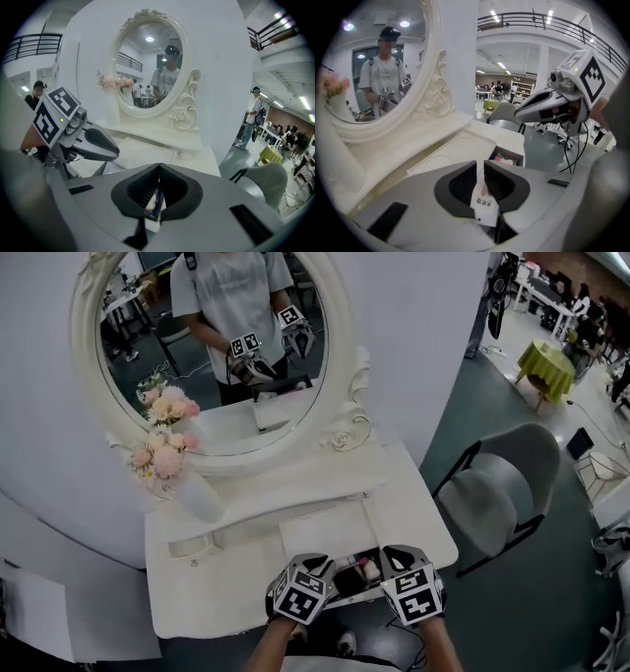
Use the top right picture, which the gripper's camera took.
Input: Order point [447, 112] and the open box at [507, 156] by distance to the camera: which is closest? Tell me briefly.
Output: Looks like the open box at [507, 156].
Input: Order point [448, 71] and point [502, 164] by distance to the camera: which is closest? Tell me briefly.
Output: Looks like point [502, 164].
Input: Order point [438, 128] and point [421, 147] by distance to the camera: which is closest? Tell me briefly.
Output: Looks like point [421, 147].
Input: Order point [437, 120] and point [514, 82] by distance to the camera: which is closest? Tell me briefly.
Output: Looks like point [437, 120].
